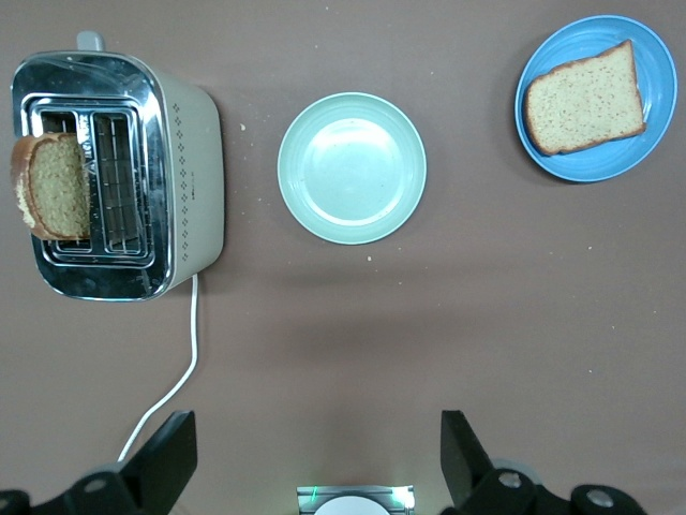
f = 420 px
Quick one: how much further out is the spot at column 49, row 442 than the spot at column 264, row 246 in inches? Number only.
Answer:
3.7
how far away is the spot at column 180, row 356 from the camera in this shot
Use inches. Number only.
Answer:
25.8
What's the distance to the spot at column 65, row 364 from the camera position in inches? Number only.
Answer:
26.3
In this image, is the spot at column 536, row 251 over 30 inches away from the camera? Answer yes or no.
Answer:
No
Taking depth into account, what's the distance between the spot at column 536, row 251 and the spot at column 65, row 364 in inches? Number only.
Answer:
29.6
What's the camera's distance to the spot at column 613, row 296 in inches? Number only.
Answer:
23.7
